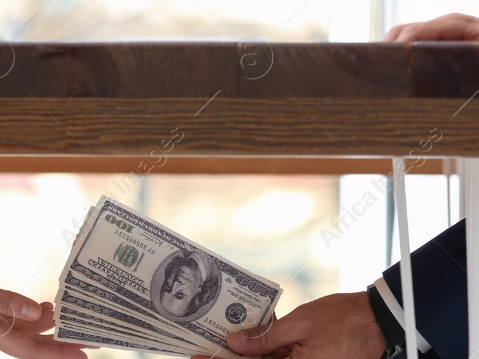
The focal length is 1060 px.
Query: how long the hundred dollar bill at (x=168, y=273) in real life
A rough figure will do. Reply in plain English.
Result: It measures roughly 153 mm.
